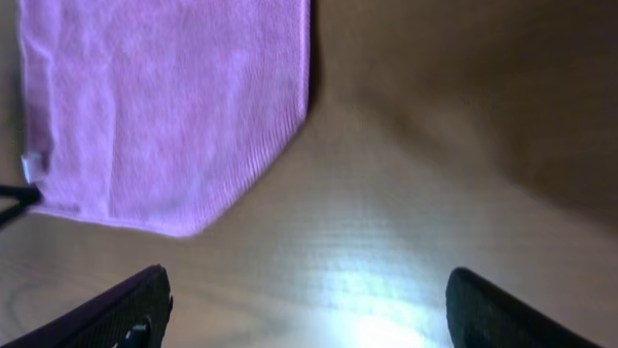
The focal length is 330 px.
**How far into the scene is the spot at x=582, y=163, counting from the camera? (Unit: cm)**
The depth is 11.6 centimeters.

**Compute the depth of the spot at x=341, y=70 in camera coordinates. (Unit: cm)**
Looks like 15.7 centimeters.

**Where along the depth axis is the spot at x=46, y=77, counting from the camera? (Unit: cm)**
Somewhere near 29.5 centimeters.

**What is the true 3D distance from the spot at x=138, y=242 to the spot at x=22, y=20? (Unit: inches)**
Around 10.0 inches, point to point.

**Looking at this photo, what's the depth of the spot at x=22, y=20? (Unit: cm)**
It's 31.1 centimeters away.

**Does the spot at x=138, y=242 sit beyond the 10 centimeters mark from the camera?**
yes

